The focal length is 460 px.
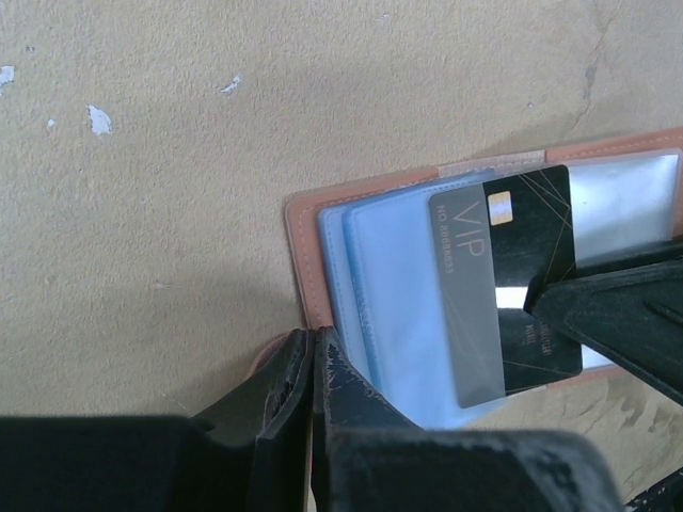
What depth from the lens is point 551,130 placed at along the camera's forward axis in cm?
18.8

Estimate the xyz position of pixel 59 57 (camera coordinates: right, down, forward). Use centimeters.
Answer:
(-6.9, -4.9, 11.2)

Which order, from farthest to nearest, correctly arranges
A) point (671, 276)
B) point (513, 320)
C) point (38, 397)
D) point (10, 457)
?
point (513, 320) > point (671, 276) > point (38, 397) > point (10, 457)

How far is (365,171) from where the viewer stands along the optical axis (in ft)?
0.504

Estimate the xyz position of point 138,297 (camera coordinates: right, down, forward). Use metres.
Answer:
(-0.057, 0.012, 0.128)

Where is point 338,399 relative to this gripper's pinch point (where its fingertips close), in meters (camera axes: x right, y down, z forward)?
(0.008, 0.000, -0.062)

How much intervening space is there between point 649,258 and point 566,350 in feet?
0.151

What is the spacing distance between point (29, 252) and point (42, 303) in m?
0.014

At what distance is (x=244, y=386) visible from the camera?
0.093 meters

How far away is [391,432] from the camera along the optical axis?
0.033m

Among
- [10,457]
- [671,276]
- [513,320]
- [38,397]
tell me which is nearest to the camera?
[10,457]

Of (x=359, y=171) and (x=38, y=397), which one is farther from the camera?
(x=359, y=171)

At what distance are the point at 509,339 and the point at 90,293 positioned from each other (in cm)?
14.5

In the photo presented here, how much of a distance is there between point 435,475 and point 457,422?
0.158m

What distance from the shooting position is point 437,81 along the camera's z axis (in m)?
0.160

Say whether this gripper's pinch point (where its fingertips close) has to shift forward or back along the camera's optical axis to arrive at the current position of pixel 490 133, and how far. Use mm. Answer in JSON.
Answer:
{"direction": "forward", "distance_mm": 26}

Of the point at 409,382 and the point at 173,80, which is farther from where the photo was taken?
the point at 409,382

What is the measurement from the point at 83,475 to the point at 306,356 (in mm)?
83

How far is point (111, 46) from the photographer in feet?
0.381

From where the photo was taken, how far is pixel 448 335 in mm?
167

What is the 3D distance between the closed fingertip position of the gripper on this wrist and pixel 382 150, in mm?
66

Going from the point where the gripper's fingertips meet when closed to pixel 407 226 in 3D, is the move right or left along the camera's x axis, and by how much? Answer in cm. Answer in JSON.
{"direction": "right", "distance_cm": 3.0}

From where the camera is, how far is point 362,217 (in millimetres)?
145

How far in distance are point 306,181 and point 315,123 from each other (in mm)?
18

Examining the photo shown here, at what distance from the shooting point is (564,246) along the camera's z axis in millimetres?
173

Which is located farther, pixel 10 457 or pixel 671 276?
pixel 671 276

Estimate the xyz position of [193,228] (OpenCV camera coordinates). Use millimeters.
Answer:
(-43, -8, 132)
